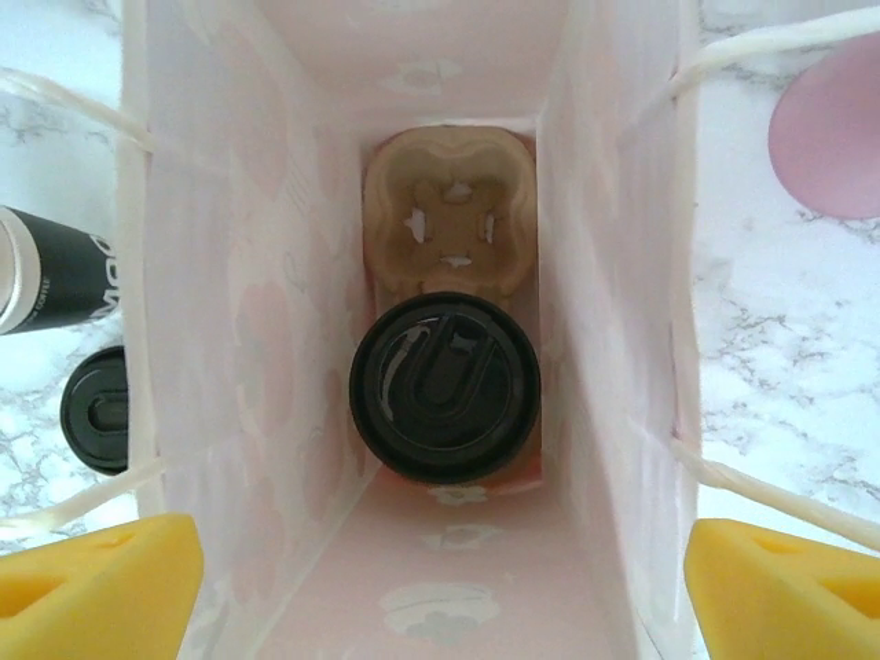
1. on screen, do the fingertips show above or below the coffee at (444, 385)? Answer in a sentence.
The fingertips appear below the coffee at (444, 385) in the photo.
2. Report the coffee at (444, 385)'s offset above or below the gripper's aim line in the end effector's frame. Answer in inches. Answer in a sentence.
The up/down offset of the coffee at (444, 385) from the tool axis, in the end effector's frame, is 1.9 inches down.
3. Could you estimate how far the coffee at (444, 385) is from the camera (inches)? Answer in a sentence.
The distance between the lens and the coffee at (444, 385) is 9.4 inches.
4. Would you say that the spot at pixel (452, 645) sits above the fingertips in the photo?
No.
